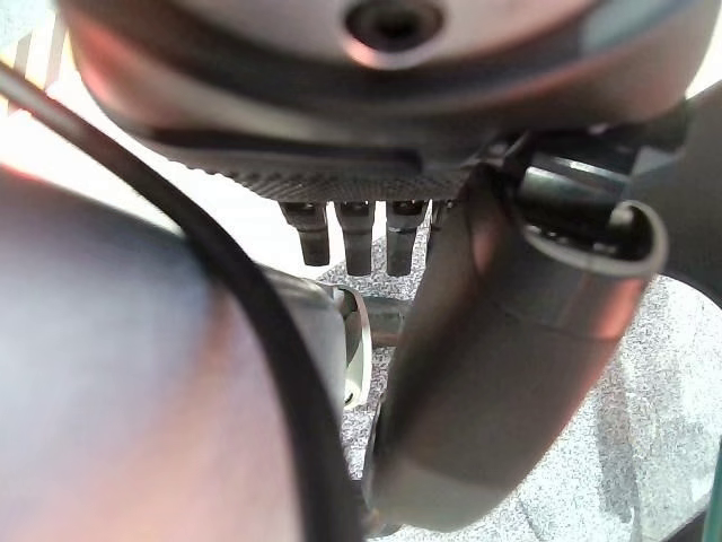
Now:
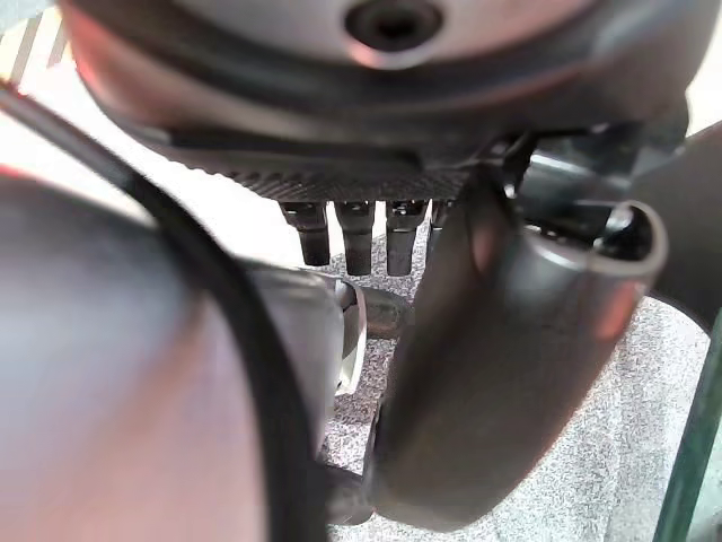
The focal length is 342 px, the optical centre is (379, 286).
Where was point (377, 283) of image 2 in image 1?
[377, 290]
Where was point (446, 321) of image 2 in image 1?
on the gripper
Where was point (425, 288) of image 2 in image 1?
on the gripper
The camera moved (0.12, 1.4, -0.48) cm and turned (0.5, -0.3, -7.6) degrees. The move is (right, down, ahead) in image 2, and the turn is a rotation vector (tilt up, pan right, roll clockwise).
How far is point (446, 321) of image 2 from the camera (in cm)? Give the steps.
Match in image 1: it moves with the camera, so can't triangulate
Depth: about 7.3 cm
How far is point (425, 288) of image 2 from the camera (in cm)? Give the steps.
Match in image 1: it moves with the camera, so can't triangulate
Depth: about 8.0 cm
